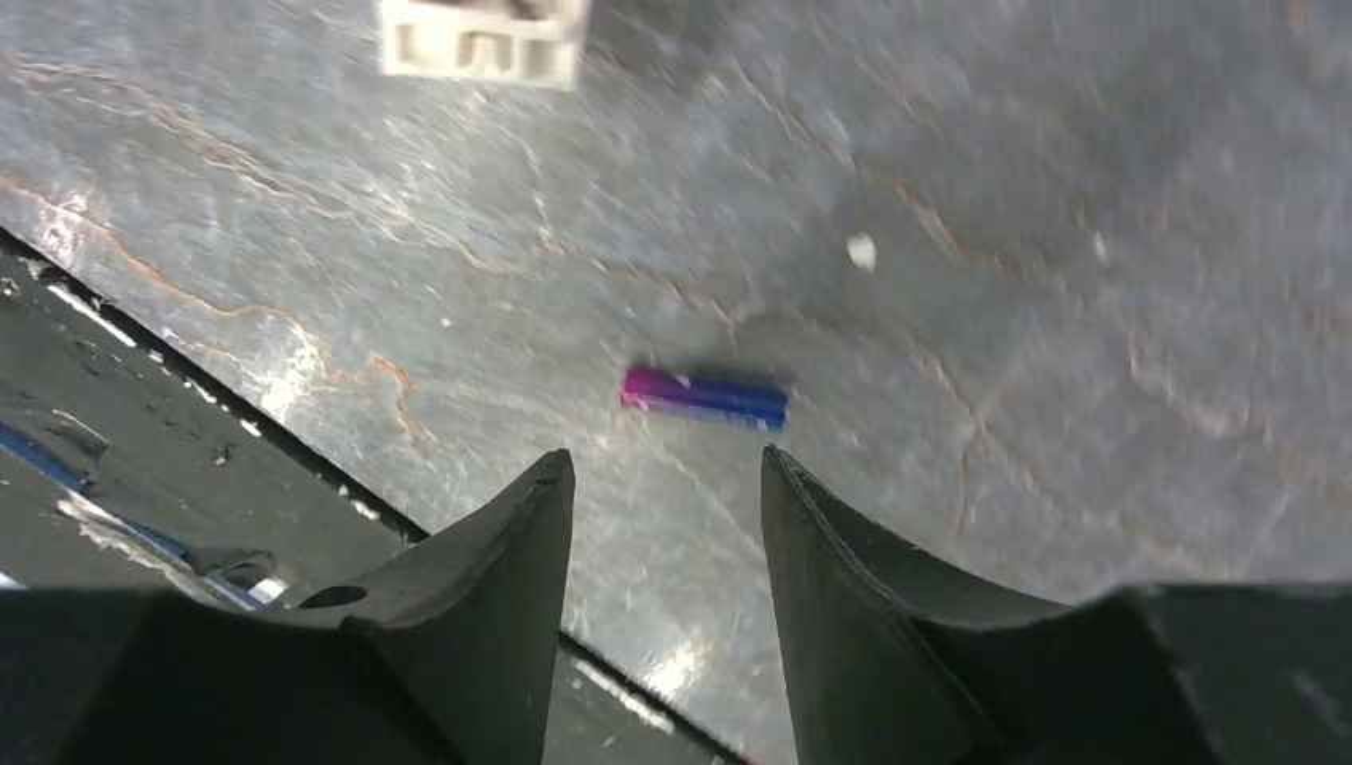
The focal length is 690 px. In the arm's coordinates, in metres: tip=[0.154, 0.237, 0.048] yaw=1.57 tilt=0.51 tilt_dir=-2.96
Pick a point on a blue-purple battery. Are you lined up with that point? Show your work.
Blue-purple battery: pixel (707, 399)
Going straight down, the gripper lands at: (681, 397)
Error right in the picture ≈ 0.007 m
Error up in the picture ≈ -0.001 m
Picture right, in the arm's axes = (cos(yaw), sin(yaw)) = (cos(1.57), sin(1.57)) = (0.001, 1.000)
Picture up, in the arm's axes = (-sin(yaw), cos(yaw)) = (-1.000, 0.001)
Move = error right × picture right + error up × picture up = 0.007 × (0.001, 1.000) + (-0.001) × (-1.000, 0.001) = (0.001, 0.007) m
New position = tip + move = (0.154, 0.237) + (0.001, 0.007) = (0.155, 0.244) m
Distance to move = √(0.001² + 0.007²) = 0.007 m
Lined up (within 0.02 m)? 0.007 < 0.02, so yes
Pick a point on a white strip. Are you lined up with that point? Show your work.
White strip: pixel (72, 302)
Going straight down, the gripper lands at: (681, 397)
Error right in the picture ≈ -0.175 m
Error up in the picture ≈ 0.021 m
Picture right, in the arm's axes = (cos(yaw), sin(yaw)) = (cos(1.57), sin(1.57)) = (0.001, 1.000)
Picture up, in the arm's axes = (-sin(yaw), cos(yaw)) = (-1.000, 0.001)
Move = error right × picture right + error up × picture up = -0.175 × (0.001, 1.000) + 0.021 × (-1.000, 0.001) = (-0.021, -0.175) m
New position = tip + move = (0.154, 0.237) + (-0.021, -0.175) = (0.133, 0.062) m
Distance to move = √((-0.021)² + (-0.175)²) = 0.176 m
Lined up (within 0.02 m)? 0.176 ≥ 0.02, so no
